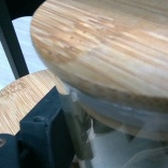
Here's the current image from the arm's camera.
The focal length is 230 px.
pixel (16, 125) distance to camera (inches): 5
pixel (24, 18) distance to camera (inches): 20
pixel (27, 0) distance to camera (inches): 58
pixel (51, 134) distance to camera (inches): 3
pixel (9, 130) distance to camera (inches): 4
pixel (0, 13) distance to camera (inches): 8
